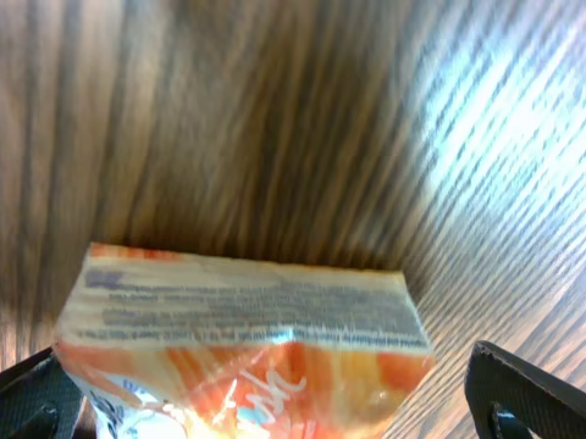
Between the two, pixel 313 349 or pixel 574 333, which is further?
pixel 574 333

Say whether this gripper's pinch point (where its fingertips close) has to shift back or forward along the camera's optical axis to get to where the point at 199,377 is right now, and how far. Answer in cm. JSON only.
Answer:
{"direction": "back", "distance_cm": 2.3}

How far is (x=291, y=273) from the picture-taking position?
91mm

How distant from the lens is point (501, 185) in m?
0.09

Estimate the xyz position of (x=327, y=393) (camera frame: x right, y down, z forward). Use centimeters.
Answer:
(0.7, 3.4, 7.8)

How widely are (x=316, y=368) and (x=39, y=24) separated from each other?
0.08 metres

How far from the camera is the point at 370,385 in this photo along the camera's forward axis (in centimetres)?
7.9

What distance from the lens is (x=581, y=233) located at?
10.2 cm

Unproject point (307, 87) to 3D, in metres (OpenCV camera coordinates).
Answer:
(0.003, -0.025, 0.074)

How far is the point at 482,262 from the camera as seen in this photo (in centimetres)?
10.5

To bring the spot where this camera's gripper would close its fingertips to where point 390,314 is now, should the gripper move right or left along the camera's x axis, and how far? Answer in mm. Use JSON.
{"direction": "right", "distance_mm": 25}

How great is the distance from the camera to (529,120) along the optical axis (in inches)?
3.24

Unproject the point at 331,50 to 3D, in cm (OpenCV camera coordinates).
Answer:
(0.7, -3.0, 7.1)

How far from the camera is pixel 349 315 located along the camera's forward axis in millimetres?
82

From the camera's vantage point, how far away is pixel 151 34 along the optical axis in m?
0.07

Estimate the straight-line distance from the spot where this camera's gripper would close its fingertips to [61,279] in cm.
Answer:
5.6

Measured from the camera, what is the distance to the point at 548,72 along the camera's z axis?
0.08 metres

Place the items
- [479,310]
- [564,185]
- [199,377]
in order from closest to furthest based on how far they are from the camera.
[199,377], [564,185], [479,310]

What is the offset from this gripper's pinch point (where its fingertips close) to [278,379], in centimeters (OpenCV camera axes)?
(0.2, -0.4, -2.0)

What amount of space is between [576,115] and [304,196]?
0.06 metres

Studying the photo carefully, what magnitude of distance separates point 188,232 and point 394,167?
4.8cm

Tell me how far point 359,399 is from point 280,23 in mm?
72

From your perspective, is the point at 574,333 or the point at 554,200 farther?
the point at 574,333

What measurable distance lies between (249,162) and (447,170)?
0.141 feet

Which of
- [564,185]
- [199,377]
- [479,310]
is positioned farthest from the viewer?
[479,310]

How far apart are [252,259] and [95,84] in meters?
0.05

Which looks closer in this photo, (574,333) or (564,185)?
(564,185)
